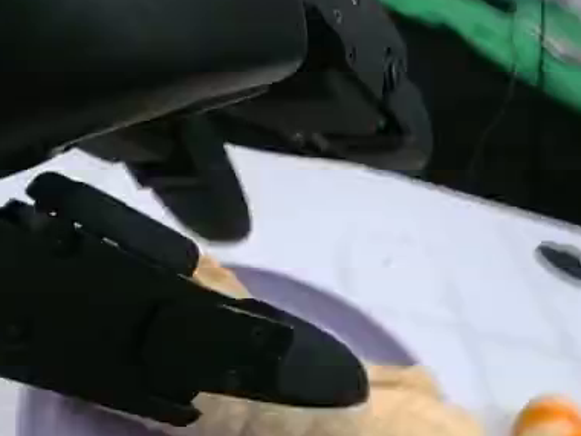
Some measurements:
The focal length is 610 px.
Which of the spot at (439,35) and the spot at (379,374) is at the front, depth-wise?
spot at (379,374)
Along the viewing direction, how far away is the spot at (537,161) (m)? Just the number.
0.867
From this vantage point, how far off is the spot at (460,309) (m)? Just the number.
0.422
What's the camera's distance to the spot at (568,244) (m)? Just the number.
0.568
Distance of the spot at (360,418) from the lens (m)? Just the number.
0.238
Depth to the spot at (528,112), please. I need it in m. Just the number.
0.835
